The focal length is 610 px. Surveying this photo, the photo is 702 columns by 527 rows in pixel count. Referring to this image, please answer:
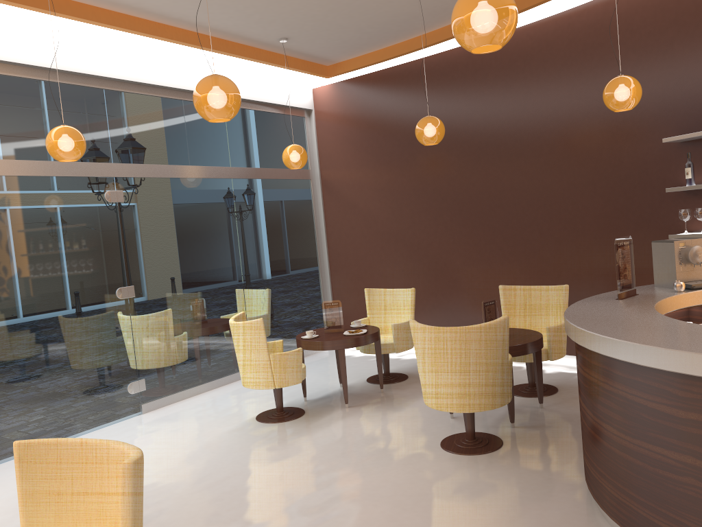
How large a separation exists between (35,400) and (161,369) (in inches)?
54.0

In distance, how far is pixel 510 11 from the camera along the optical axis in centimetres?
265

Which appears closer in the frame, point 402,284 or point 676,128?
point 676,128

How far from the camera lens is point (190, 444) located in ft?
17.4

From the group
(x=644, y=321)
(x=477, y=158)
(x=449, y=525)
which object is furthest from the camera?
(x=477, y=158)

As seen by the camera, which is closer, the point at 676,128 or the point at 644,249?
the point at 676,128

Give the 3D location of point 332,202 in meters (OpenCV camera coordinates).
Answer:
(-0.26, -0.89, 8.81)

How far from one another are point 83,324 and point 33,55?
8.32 feet

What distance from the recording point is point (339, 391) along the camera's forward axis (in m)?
6.58

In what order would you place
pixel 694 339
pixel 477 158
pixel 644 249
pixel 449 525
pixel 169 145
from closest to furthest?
pixel 694 339, pixel 449 525, pixel 644 249, pixel 169 145, pixel 477 158

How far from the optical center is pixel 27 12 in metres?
5.30

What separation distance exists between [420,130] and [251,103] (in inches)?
113

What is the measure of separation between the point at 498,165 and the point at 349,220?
2363 millimetres

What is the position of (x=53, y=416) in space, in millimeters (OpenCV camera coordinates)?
(-2774, 1427, 5662)

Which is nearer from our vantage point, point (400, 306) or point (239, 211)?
point (400, 306)

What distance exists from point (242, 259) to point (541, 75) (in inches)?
163

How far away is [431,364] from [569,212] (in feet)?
10.2

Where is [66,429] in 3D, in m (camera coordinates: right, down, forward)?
(-2.70, 1.57, 5.76)

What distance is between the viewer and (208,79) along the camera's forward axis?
12.2 feet

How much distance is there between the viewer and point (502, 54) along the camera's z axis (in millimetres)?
6983

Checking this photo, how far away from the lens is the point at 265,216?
8.05m

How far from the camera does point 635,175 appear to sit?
5.98 meters

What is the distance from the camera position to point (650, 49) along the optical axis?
5.72m
